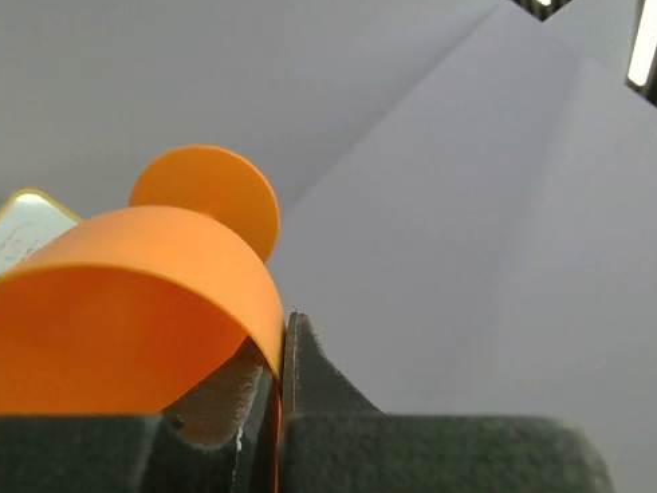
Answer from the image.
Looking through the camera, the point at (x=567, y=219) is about 86.7 cm away.
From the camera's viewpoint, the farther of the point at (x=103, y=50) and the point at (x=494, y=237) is the point at (x=494, y=237).
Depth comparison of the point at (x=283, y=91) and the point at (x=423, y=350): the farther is the point at (x=423, y=350).
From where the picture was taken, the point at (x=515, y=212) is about 90.7 cm away.
